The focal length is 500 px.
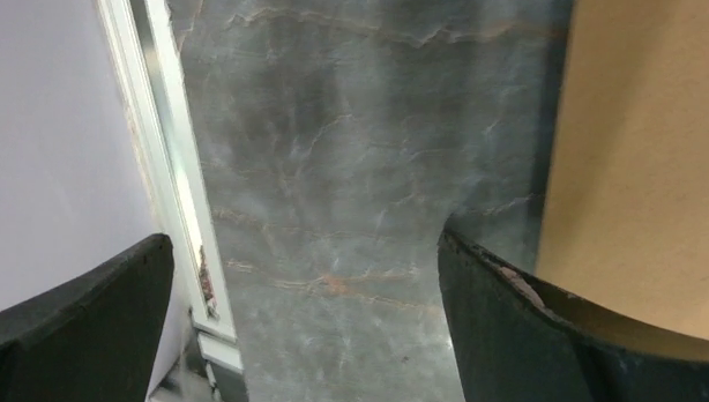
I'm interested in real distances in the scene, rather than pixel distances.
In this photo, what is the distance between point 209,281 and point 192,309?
0.036 metres

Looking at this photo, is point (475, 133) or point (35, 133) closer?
point (475, 133)

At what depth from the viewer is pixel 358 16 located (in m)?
0.123

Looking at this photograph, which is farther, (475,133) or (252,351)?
(252,351)

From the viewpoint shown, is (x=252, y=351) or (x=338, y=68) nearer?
(x=338, y=68)

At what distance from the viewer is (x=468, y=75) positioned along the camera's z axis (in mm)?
122

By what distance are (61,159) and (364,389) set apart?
17.0cm

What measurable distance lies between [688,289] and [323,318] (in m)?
0.120

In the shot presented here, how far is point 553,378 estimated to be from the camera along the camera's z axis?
0.273 ft

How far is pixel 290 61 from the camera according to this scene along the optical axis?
13.8cm

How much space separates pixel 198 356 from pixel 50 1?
21.4cm

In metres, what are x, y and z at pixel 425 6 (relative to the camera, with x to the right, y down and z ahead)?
(0.016, -0.045, 0.116)

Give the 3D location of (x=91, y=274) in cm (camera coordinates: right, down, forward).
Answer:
(-5.7, 1.6, 10.5)

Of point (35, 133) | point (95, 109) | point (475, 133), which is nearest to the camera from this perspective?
point (475, 133)

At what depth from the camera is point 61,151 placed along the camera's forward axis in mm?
215

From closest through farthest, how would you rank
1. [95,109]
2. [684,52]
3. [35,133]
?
[684,52], [35,133], [95,109]

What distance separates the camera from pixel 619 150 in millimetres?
119

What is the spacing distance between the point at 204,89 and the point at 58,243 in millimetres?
131

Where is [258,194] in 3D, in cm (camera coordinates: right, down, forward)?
(-3.4, -0.2, 17.4)

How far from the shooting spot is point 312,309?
20.0 centimetres

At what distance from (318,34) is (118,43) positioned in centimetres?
13.1

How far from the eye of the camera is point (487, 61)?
0.388 feet

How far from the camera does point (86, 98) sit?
0.720ft
